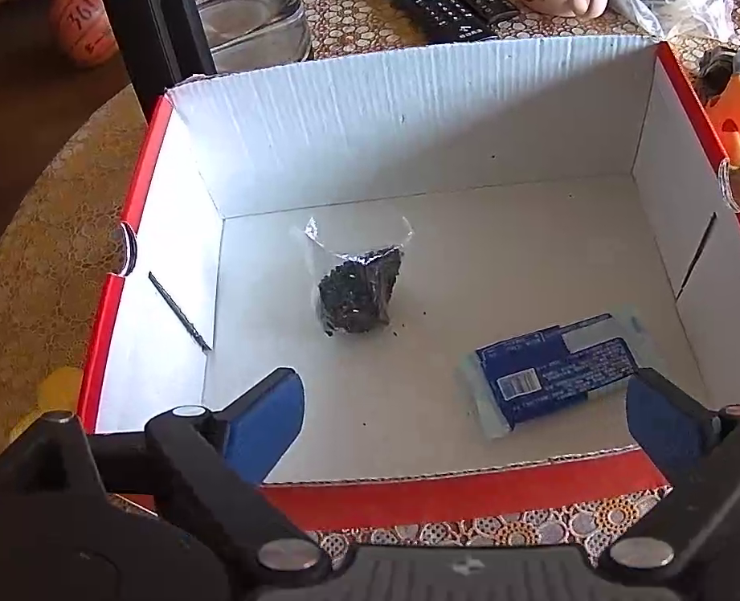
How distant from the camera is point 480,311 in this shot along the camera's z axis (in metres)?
0.327

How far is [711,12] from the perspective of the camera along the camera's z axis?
41.7 cm

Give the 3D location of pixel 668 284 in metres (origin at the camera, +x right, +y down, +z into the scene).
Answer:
(0.169, -0.007, 0.314)

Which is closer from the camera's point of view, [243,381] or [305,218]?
[243,381]

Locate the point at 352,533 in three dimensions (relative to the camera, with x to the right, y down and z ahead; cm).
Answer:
(-1.1, 11.2, 27.7)

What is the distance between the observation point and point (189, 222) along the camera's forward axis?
328 millimetres

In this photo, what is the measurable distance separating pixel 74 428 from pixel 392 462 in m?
0.217

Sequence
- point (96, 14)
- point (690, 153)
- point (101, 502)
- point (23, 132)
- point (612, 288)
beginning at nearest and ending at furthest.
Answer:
point (101, 502), point (690, 153), point (612, 288), point (96, 14), point (23, 132)

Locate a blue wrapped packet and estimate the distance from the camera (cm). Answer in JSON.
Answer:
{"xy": [557, 365], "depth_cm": 28.7}

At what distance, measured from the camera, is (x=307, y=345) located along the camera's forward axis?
333 mm

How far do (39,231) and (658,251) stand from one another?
17.39 inches

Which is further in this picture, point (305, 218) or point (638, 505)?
point (305, 218)

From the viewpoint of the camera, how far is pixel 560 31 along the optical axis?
456mm

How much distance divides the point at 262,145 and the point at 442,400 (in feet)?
0.576

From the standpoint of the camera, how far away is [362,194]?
37.4 centimetres

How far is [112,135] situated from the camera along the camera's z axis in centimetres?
46.7

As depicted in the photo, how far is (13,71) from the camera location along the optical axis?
153.0 centimetres

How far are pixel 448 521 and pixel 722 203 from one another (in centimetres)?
19.1

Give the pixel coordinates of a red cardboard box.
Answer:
(439, 482)
